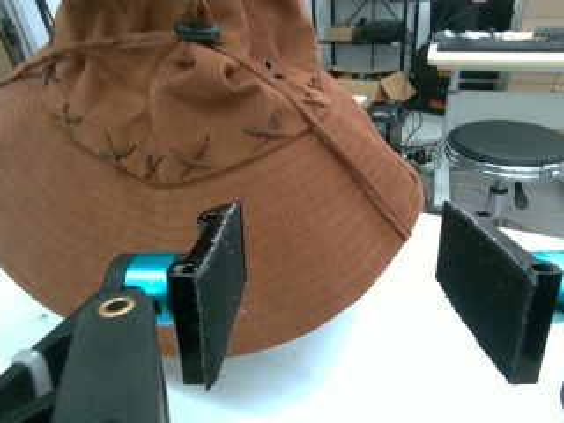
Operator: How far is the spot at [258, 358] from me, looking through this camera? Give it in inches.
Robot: roughly 11.4in
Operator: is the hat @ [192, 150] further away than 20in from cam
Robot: no
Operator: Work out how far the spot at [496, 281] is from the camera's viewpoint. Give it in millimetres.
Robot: roughly 80mm
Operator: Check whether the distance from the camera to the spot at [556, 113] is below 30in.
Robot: no
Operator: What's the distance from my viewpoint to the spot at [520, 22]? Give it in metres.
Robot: roughly 1.942m
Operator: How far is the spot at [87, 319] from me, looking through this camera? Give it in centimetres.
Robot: roughly 6.4cm
